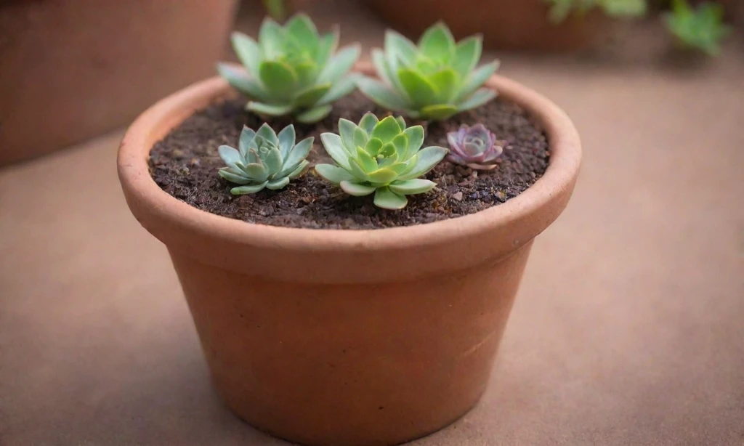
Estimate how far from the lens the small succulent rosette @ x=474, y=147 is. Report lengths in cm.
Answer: Roughly 47.5 centimetres.
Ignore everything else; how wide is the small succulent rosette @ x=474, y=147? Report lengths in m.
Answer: Close to 0.025 metres.
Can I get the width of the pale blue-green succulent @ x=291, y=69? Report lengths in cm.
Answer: I'd say 6.8 centimetres.
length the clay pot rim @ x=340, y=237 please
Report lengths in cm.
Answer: 18.6 centimetres, roughly.
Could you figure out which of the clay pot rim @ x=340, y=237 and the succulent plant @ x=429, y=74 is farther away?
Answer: The succulent plant is deeper.
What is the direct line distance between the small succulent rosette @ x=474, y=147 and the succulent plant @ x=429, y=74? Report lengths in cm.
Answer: My estimate is 5.1 centimetres.
